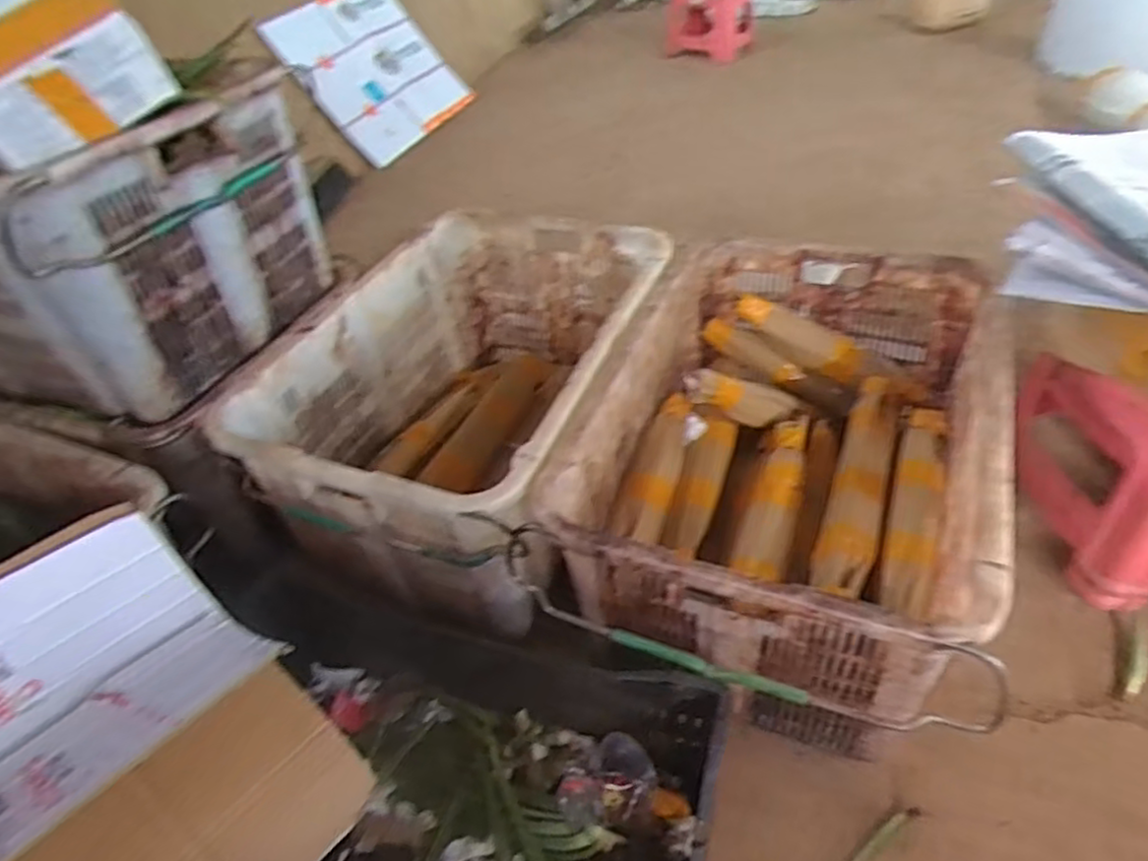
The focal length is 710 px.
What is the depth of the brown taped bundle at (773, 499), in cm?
97.6
